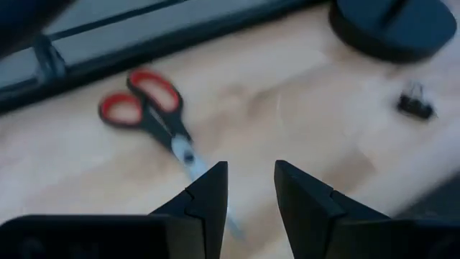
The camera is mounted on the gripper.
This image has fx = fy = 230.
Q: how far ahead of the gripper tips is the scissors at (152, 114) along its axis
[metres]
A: Close to 0.121 metres.
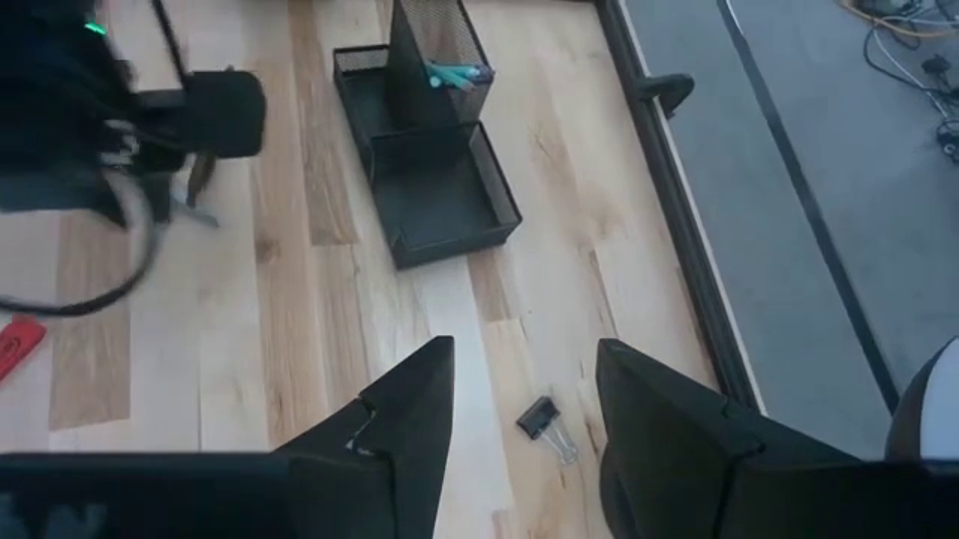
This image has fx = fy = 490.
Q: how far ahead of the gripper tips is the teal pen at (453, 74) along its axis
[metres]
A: Close to 0.315 metres.
